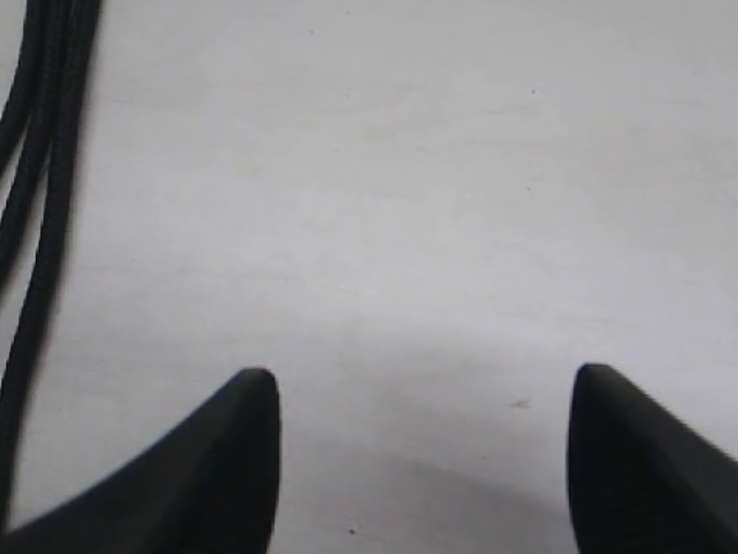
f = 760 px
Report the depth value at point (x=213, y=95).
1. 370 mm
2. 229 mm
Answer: 2. 229 mm
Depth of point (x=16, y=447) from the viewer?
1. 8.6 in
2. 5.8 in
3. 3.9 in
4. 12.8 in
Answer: 1. 8.6 in
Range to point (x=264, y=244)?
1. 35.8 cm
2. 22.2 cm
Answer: 2. 22.2 cm
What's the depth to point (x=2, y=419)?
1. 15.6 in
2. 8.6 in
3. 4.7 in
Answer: 2. 8.6 in
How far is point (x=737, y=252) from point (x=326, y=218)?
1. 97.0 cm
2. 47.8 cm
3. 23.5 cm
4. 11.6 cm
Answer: 4. 11.6 cm
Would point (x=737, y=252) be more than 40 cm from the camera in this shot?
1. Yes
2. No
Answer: 2. No
